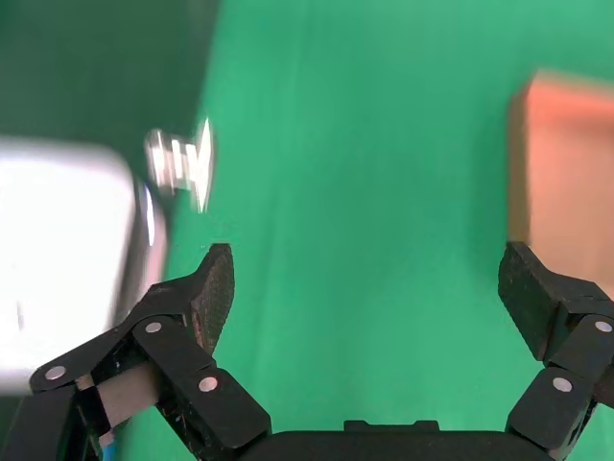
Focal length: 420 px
is the camera less than 20 centimeters away from pixel column 290, row 258

no

If I drew a straight line from pixel column 515, row 255 to pixel column 290, row 258, how long would it be? Give it in cm.

28.4 centimeters

Distance from pixel column 358, row 283 to pixel column 570, row 162? Give it in cm.

28.5 centimeters

Find the depth of pixel column 498, row 358. Give it in cm.

38.7 centimeters

How much farther from the viewer is pixel column 358, row 283 than pixel column 515, row 255? Give it in cm.

26.9 centimeters

Depth of pixel column 500, row 91 from the viewer? Give it in cm.

47.3 centimeters

Estimate depth: pixel column 570, row 162. Give it in cm.

45.0 centimeters

depth of pixel column 190, row 428
Give it in cm.

8.2 centimeters

